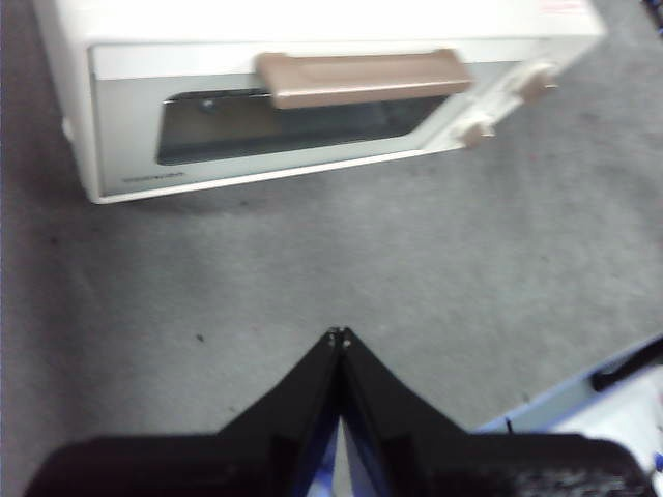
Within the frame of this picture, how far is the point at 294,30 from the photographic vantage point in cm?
23.0

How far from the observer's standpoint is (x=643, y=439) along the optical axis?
1.691ft

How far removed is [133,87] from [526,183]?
1.519ft

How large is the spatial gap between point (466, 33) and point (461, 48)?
1.2 centimetres

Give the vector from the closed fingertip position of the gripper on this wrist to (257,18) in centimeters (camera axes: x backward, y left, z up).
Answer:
(-10.0, 4.0, 13.9)

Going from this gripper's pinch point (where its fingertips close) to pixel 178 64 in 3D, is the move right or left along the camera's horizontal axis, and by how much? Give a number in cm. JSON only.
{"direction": "left", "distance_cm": 7.6}

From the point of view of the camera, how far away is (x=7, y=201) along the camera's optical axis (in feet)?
1.114

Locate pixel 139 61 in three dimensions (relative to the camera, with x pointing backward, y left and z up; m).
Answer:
(-0.212, 0.089, 0.084)

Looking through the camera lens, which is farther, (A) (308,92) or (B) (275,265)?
(B) (275,265)

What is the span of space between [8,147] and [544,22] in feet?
1.292

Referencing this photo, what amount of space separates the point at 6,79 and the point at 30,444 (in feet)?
0.894

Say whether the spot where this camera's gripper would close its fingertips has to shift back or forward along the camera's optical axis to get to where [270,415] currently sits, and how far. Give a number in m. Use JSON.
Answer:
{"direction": "back", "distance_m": 0.039}

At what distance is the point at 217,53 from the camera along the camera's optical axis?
22.3cm

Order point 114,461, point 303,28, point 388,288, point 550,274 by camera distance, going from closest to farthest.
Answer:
point 114,461, point 303,28, point 388,288, point 550,274

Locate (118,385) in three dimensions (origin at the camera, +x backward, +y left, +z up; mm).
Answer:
(-331, 155, -96)

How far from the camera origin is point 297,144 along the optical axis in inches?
14.24

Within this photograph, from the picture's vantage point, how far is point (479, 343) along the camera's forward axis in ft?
1.525

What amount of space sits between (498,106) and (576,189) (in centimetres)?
24.6

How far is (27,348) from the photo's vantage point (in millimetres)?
316

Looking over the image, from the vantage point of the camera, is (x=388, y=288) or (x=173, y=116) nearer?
(x=173, y=116)

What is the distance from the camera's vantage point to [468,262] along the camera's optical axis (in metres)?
0.491

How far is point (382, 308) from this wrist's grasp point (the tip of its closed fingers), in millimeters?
314

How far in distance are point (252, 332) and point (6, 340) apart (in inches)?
6.48

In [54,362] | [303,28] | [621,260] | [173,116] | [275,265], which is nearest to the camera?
[303,28]

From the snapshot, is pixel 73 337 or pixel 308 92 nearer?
pixel 308 92

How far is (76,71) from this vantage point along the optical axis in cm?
21.4

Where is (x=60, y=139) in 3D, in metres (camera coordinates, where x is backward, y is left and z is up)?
(-0.367, 0.217, 0.086)
